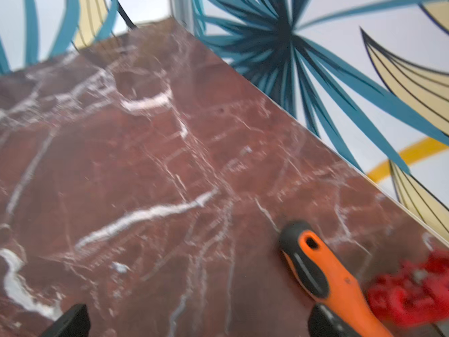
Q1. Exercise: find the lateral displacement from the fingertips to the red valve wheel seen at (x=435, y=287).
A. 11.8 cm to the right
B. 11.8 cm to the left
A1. A. 11.8 cm to the right

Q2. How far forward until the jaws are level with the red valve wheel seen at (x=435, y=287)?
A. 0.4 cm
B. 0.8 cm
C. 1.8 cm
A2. C. 1.8 cm

